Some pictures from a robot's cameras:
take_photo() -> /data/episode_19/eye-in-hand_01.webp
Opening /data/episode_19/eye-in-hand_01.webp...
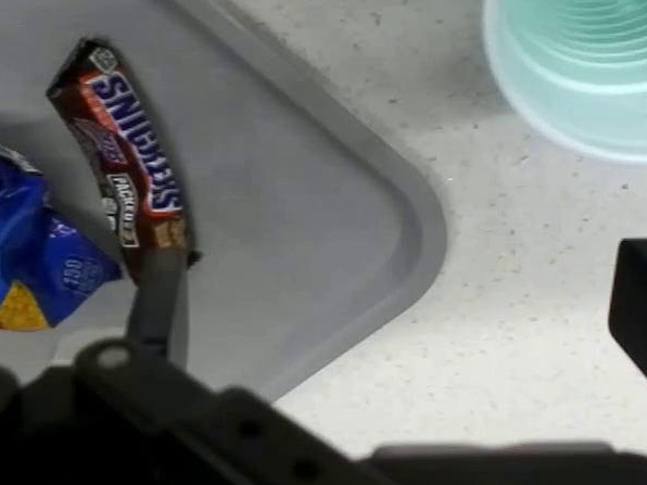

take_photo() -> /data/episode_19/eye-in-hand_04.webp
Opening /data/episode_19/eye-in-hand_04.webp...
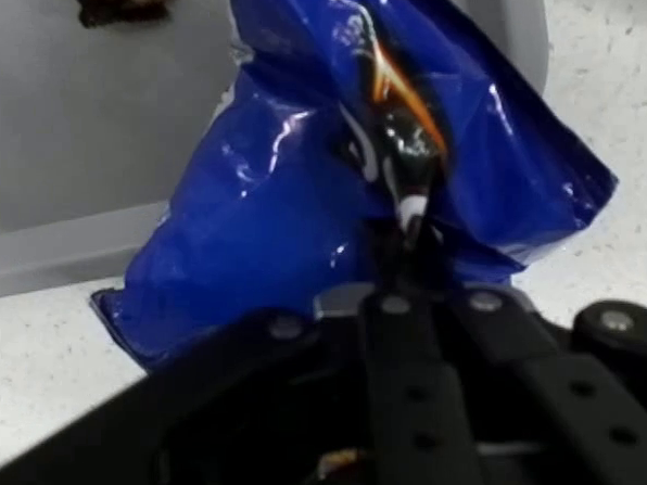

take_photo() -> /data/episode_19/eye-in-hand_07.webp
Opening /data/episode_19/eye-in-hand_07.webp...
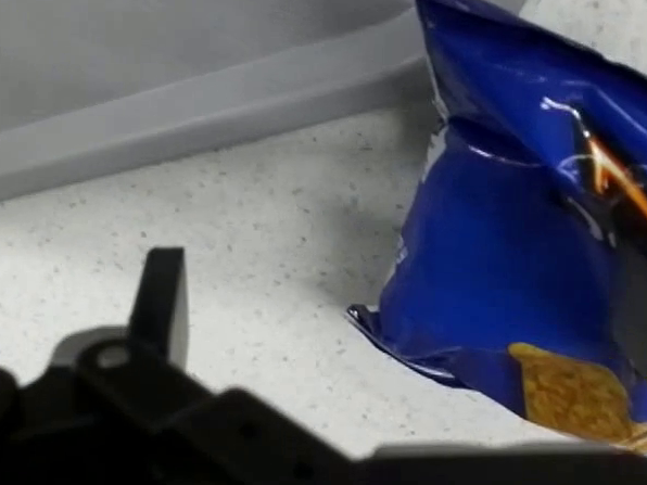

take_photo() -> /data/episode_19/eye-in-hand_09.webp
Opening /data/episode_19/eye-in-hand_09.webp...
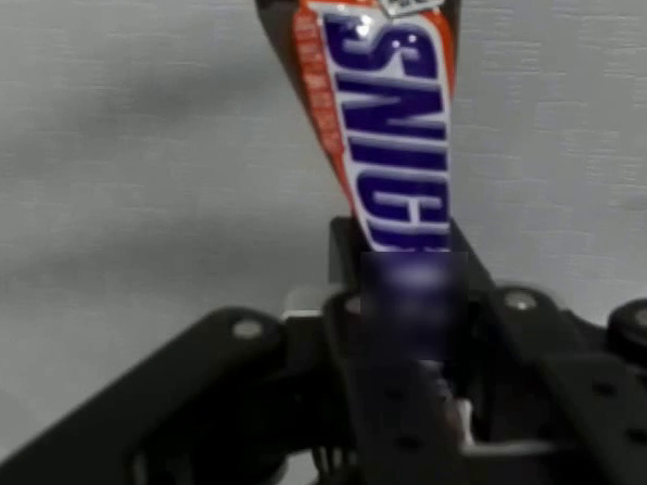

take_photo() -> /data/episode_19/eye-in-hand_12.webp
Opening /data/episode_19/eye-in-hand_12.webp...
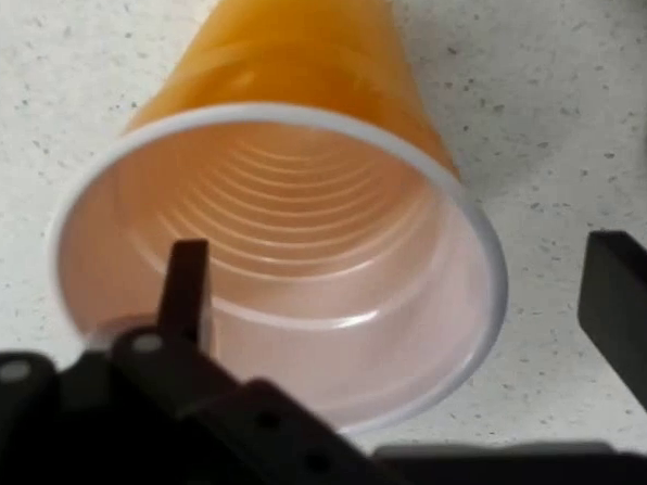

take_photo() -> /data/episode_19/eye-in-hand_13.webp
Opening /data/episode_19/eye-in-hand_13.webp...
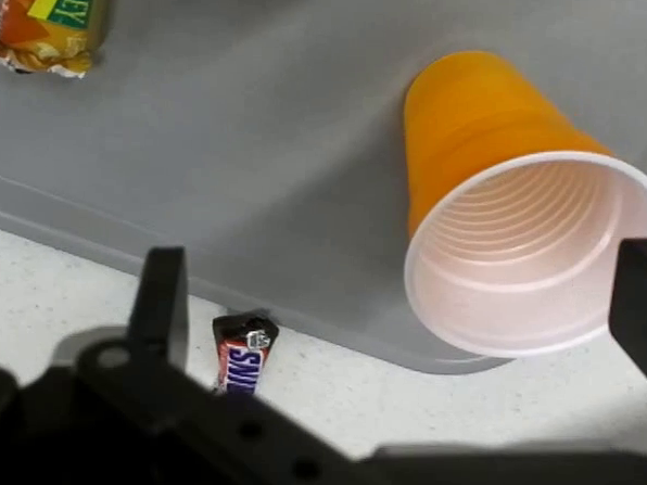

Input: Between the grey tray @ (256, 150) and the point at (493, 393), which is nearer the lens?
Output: grey tray @ (256, 150)
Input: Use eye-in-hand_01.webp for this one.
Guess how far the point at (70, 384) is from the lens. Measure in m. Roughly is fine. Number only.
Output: 0.11
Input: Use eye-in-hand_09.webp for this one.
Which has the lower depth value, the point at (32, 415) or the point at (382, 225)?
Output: point at (382, 225)
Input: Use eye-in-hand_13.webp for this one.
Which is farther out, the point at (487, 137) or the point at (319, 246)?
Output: point at (319, 246)
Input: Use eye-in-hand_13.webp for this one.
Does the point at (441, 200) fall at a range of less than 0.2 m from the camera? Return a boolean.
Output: False
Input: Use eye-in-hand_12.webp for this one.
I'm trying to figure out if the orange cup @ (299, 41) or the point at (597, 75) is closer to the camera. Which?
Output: orange cup @ (299, 41)
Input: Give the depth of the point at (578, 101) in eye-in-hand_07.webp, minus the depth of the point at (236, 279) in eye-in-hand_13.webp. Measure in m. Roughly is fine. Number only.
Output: -0.25
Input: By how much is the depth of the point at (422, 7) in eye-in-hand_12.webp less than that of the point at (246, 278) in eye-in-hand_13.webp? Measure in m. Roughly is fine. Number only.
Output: 0.19
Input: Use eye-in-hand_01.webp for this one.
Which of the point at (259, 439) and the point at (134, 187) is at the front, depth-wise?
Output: point at (259, 439)
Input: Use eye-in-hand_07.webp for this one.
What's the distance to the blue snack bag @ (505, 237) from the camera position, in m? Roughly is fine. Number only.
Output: 0.21
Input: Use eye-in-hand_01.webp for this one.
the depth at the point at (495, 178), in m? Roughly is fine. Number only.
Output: 0.37
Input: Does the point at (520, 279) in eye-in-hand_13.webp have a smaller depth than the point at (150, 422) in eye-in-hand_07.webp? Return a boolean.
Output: False
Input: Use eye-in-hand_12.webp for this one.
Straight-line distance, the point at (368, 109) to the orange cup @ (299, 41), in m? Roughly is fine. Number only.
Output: 0.03
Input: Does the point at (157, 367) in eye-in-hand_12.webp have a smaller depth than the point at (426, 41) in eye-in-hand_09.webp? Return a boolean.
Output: True
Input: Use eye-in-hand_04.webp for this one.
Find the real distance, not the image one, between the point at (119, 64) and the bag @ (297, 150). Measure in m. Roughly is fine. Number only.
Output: 0.14
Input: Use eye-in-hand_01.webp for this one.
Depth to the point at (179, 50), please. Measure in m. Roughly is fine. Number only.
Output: 0.33
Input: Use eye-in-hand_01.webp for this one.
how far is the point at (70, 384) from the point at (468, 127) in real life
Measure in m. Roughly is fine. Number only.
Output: 0.27
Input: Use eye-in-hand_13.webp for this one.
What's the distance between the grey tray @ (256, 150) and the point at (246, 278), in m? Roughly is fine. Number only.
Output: 0.08
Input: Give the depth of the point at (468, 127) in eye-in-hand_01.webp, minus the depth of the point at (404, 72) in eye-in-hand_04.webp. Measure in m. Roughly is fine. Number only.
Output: 0.21
